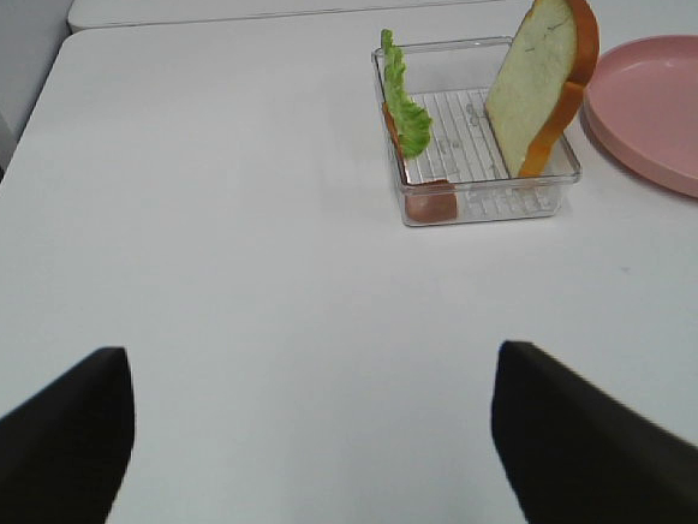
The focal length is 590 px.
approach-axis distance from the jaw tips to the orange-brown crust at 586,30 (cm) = 32.7
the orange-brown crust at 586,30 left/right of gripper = right
